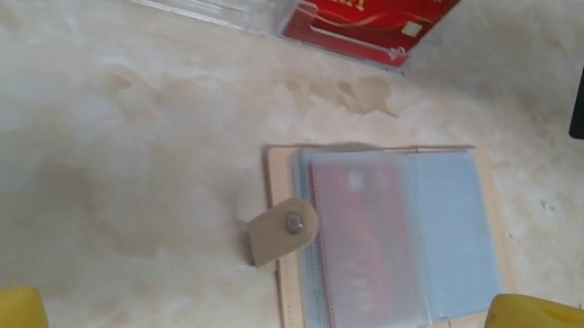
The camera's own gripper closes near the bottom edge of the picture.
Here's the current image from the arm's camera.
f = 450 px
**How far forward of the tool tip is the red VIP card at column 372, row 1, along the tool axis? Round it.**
around 19 cm

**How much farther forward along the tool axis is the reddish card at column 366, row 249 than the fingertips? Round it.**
around 12 cm

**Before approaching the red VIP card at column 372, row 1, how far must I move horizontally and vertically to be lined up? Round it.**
right: 6 cm, then up: 4 cm

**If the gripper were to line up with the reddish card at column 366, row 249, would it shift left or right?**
right

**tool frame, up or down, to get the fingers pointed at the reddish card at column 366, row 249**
down

